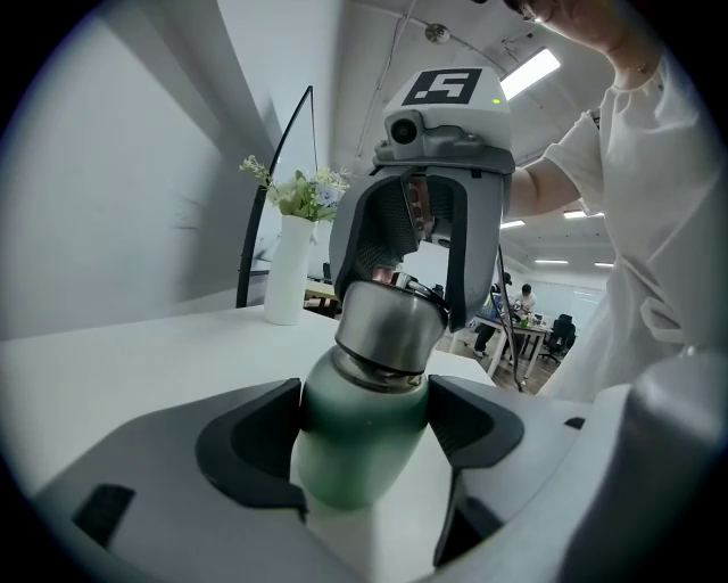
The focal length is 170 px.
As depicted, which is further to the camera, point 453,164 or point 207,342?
point 207,342

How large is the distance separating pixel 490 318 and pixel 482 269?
2.631 m

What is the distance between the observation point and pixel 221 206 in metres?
0.672

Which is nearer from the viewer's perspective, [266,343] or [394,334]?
[394,334]

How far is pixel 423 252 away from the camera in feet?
17.472

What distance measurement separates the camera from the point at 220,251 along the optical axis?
76.5 centimetres

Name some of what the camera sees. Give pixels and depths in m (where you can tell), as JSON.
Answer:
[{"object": "green bottle", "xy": [358, 456]}, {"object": "steel lid", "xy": [390, 325], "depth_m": 0.074}]

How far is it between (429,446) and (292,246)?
15.98 inches

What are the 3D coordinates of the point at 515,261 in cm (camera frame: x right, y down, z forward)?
(500.0, -100.6, 452.6)

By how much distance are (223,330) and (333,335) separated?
22.7 centimetres

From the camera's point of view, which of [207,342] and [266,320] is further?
[266,320]

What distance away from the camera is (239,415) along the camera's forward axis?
0.048 metres

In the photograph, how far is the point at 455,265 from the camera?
0.073 metres

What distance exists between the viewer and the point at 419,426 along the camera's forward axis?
7.8 centimetres

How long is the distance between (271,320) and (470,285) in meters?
0.393

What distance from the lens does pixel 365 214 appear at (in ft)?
0.368

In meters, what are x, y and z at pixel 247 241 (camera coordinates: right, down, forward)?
(-0.424, -0.182, 0.543)

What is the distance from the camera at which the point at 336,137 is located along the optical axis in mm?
2626
